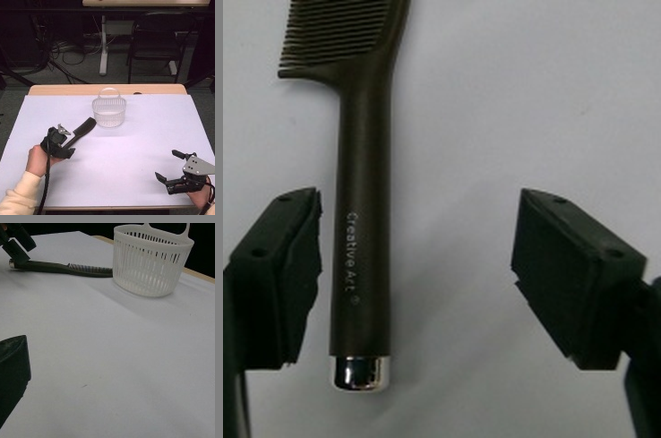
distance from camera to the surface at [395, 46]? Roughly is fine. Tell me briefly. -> Looks like 0.15 m.
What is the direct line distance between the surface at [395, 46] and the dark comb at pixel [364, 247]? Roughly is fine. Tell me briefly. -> Roughly 0.08 m in a straight line.
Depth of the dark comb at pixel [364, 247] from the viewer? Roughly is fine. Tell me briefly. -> Close to 0.12 m.
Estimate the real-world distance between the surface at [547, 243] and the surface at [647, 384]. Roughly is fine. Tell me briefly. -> 0.03 m
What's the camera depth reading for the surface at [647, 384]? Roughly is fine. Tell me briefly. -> Somewhere near 0.07 m.
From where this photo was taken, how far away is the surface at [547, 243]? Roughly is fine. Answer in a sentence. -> Its depth is about 0.09 m.
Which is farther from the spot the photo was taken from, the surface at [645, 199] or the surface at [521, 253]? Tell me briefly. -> the surface at [645, 199]
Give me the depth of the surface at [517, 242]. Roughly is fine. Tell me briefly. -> 0.10 m from the camera.
